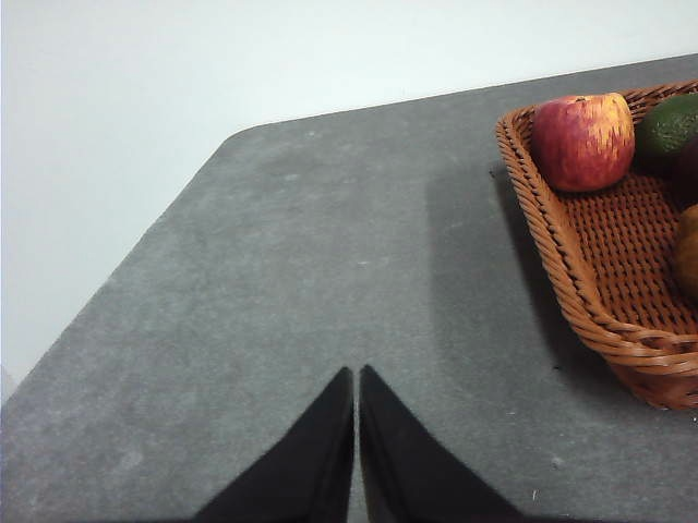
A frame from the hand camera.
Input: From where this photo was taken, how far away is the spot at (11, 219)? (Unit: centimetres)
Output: Around 84.0 cm.
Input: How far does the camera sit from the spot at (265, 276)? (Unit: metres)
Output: Approximately 0.388 m.
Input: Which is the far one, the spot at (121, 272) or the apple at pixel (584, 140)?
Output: The spot at (121, 272) sits farther back.
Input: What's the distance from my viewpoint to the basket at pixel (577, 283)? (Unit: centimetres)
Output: Approximately 22.1 cm.
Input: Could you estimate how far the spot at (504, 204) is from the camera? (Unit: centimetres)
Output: The depth is 41.0 cm.
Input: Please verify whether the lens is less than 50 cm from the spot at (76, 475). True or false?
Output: true
